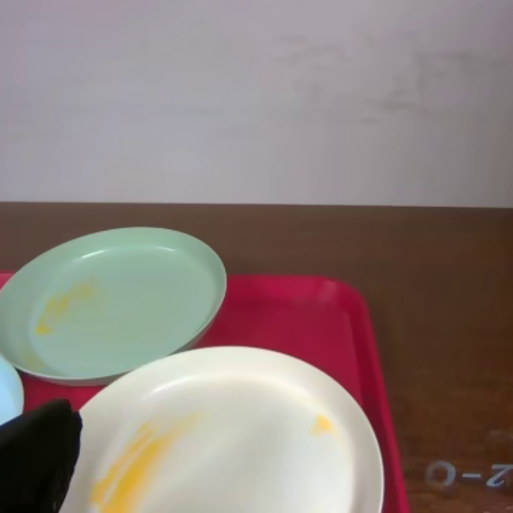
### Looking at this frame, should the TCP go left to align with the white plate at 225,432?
Yes

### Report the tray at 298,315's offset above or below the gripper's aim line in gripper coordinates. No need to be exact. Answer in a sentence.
In the end effector's frame, the vertical correction needed to align with the tray at 298,315 is 15 cm down.

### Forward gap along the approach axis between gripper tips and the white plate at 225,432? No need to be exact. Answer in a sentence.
The approach-axis offset between the TCP and the white plate at 225,432 is 15 cm.

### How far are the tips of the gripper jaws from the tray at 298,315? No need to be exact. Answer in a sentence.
The Euclidean distance from the gripper fingertips to the tray at 298,315 is 31 cm.

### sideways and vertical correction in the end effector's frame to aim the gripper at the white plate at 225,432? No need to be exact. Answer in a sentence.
Aligning the claw with the white plate at 225,432 in the gripper's own frame takes 5 cm left and 15 cm down.

